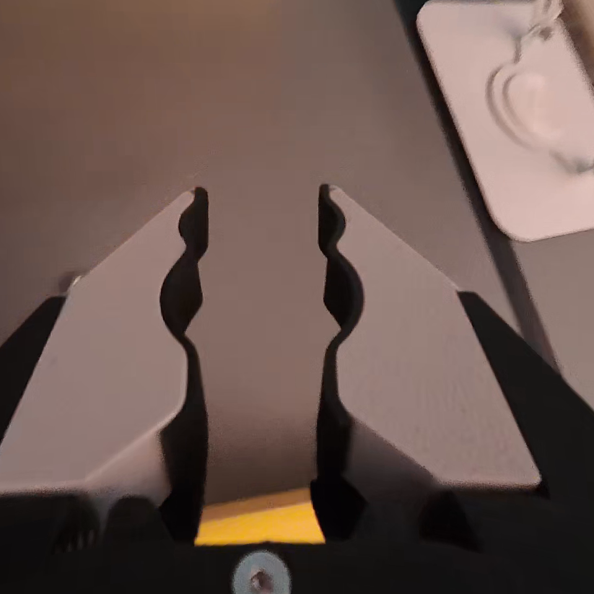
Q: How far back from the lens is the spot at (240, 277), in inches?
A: Roughly 12.2 inches.
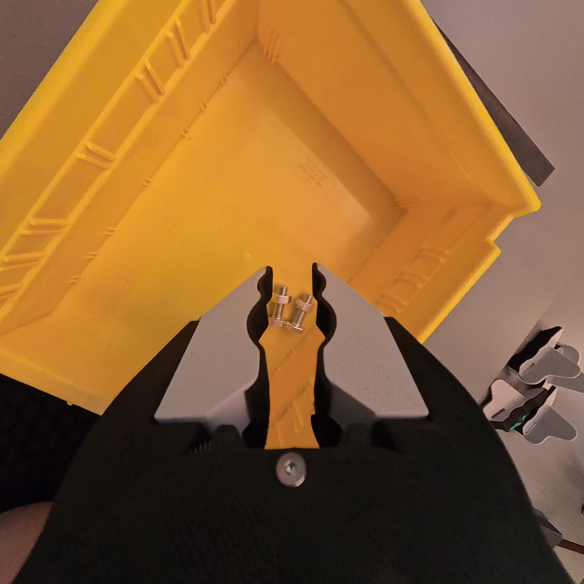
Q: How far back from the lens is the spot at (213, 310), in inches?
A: Roughly 4.0 inches.
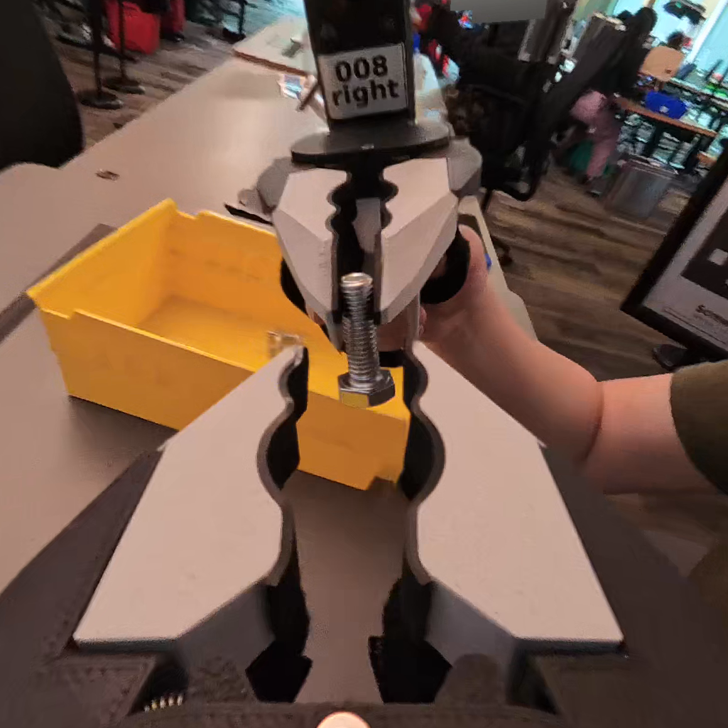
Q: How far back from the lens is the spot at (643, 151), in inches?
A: Roughly 174.9 inches.
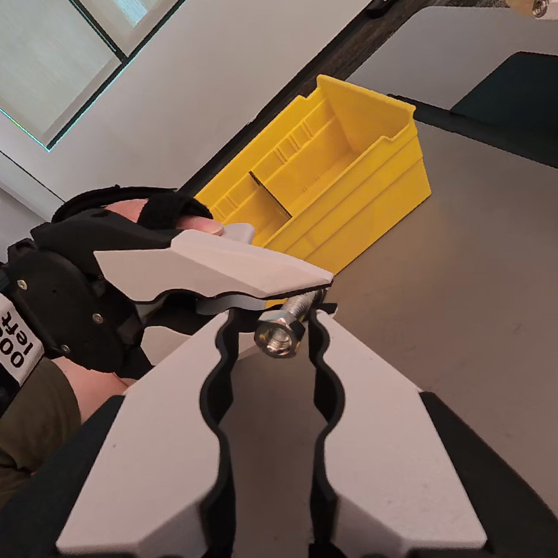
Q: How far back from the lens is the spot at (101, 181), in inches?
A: Roughly 109.0 inches.
